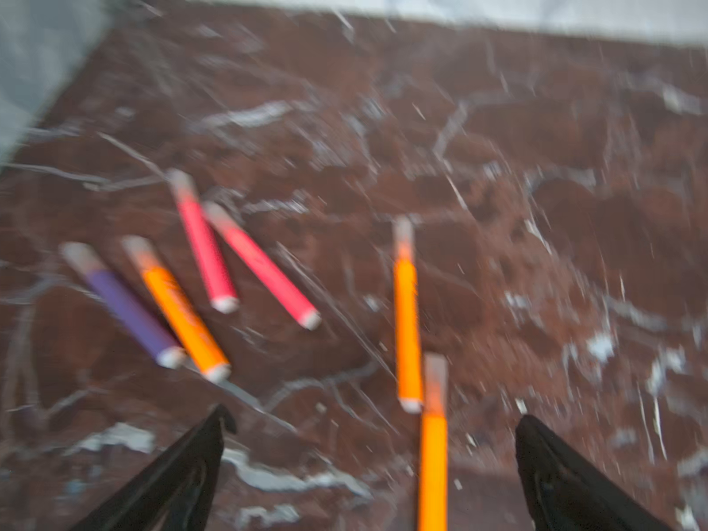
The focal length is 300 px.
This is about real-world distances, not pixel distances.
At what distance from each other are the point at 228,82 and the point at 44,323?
0.883ft

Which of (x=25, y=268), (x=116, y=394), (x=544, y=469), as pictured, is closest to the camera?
(x=544, y=469)

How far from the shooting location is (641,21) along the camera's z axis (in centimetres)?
36.4

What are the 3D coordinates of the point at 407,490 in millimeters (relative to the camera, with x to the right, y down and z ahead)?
(34, 132, 186)

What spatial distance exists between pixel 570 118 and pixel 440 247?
20.7 centimetres

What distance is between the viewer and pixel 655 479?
181mm

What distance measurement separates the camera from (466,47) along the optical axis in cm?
34.9

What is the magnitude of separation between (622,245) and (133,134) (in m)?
0.469

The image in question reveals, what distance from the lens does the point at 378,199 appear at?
0.270 m

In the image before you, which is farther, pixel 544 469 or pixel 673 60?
pixel 673 60

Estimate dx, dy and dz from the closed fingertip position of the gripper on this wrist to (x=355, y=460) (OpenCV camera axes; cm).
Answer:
(-0.3, 6.8, 9.9)

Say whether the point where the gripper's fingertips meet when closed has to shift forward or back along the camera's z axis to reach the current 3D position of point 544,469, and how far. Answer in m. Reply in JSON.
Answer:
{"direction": "back", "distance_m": 0.017}

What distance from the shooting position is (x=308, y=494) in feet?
0.615

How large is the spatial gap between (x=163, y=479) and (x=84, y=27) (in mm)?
570

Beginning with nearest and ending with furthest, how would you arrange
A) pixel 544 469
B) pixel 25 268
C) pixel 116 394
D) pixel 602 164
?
pixel 544 469
pixel 116 394
pixel 25 268
pixel 602 164

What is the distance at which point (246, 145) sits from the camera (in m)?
0.301

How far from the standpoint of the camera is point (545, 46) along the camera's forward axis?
34.6 centimetres

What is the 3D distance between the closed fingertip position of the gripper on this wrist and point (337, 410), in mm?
119

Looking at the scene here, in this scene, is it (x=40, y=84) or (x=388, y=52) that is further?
(x=40, y=84)

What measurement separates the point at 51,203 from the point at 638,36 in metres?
0.690

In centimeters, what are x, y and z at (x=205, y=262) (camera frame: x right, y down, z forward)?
(-11.5, -0.2, 23.8)

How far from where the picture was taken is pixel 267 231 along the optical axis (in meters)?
0.261

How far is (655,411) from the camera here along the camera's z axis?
7.67 inches

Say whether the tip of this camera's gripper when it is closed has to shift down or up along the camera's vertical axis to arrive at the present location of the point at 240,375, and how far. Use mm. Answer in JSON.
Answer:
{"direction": "down", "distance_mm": 22}

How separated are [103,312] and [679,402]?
1.392 ft

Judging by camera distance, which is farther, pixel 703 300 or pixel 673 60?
pixel 673 60

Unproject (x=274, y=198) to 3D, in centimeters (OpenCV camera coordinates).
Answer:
(-7.2, -5.7, 27.5)
